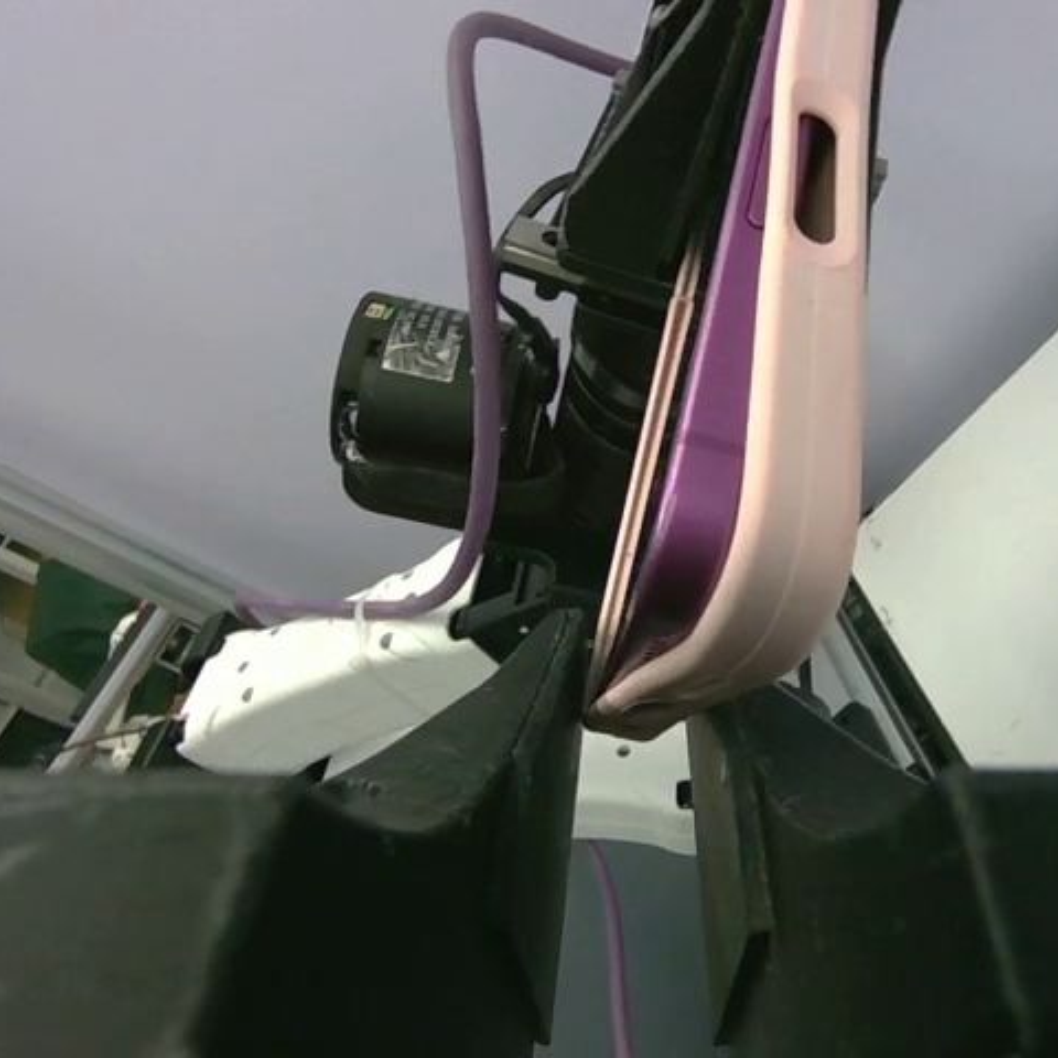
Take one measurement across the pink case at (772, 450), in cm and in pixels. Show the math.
Real span: about 7.1 cm
Edge pixels: (702, 705), (870, 100)
Span in the image = sqrt((870 - 702)^2 + (705 - 100)^2) = 628 px
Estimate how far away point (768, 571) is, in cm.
7.5
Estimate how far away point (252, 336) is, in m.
0.563
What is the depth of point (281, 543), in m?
0.642
